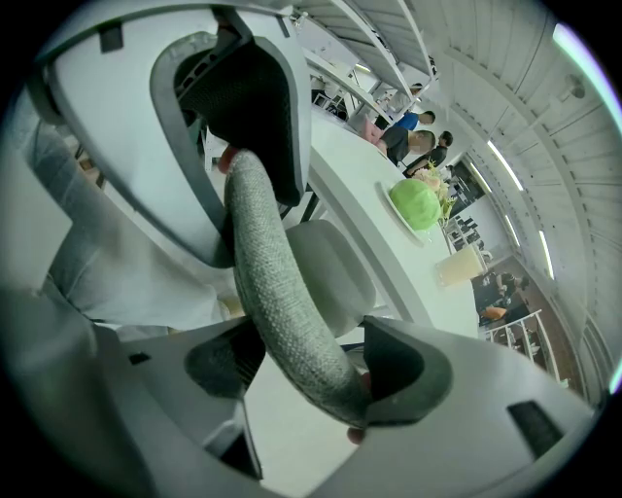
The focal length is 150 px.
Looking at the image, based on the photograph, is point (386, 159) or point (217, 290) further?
point (217, 290)

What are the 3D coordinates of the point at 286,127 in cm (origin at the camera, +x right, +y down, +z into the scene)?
(-1.7, -7.9, 8.3)

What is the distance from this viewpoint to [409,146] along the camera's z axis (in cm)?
105.8

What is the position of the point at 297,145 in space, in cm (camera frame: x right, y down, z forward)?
(-1.0, -7.2, 9.4)

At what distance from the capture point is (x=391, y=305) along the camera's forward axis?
210 millimetres

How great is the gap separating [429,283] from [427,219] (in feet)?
0.332

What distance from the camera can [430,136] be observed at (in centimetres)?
89.8

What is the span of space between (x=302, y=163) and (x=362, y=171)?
0.194 meters

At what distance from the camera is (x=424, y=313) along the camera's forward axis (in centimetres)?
14.3

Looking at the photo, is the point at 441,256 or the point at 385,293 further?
the point at 441,256

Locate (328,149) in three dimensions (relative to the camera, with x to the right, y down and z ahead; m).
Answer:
(0.030, -0.166, 0.229)

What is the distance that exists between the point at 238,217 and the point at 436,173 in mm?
433

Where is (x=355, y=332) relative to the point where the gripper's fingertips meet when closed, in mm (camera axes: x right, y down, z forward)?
(324, 589, 845)

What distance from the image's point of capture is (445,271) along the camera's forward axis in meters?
0.198

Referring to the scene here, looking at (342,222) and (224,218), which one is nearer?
(224,218)

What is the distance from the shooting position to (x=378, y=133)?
1.167 m

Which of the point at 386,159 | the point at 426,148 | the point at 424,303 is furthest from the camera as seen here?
the point at 426,148

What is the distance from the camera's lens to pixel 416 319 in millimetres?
151

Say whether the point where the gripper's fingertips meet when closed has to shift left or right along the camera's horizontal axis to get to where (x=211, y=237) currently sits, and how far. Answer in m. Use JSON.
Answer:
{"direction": "left", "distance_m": 0.045}

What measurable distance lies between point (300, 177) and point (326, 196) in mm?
147

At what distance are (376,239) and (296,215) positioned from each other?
110.6cm

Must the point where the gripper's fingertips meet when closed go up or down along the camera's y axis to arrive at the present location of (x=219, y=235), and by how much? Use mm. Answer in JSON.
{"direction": "up", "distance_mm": 58}

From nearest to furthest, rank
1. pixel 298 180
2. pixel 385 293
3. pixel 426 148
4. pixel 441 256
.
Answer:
pixel 298 180
pixel 385 293
pixel 441 256
pixel 426 148

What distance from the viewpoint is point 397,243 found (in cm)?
17.7

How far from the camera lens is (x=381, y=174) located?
32.1cm

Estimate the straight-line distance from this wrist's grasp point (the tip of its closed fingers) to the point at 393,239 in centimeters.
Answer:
14.4

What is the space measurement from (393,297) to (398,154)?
142.1 centimetres
